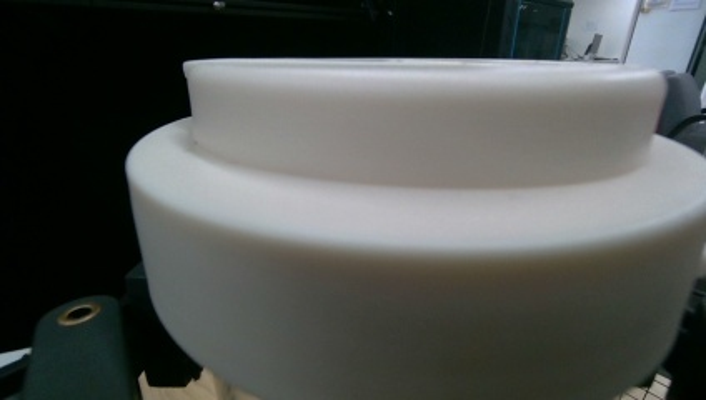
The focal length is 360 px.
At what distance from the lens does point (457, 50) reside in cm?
121.0

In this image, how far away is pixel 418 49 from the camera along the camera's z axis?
1.257 metres

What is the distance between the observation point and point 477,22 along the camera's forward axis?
1166 millimetres

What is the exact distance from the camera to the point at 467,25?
1.180 m

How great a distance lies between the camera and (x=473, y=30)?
1.176 metres

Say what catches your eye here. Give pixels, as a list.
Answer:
- white lid (417, 207)
